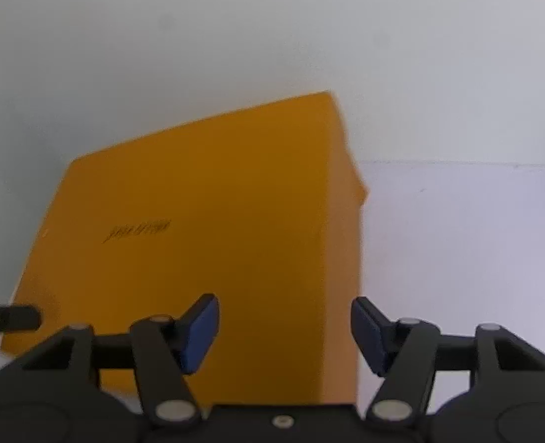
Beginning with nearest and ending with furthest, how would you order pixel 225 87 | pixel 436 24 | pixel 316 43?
pixel 436 24 < pixel 316 43 < pixel 225 87

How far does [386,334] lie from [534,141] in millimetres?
395

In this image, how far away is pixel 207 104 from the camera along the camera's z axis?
0.45m

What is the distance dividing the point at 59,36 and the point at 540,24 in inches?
22.16

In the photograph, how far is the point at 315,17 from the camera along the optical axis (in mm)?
325

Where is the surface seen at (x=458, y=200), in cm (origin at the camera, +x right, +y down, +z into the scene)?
(21.3, -2.4, 38.3)

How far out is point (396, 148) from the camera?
0.43 m

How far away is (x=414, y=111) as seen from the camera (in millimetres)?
381

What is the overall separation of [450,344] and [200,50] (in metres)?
0.40

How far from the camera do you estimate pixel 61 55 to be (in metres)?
0.41

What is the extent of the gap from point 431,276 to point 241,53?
0.32 meters

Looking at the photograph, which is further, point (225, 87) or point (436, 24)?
point (225, 87)

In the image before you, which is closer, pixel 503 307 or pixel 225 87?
pixel 503 307

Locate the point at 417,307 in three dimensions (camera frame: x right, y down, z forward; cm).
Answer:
(14.3, 8.6, 33.7)

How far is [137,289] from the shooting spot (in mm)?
249

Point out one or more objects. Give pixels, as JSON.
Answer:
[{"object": "orange notebook", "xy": [196, 249]}]

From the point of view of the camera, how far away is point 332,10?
1.028 feet

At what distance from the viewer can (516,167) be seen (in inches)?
14.89
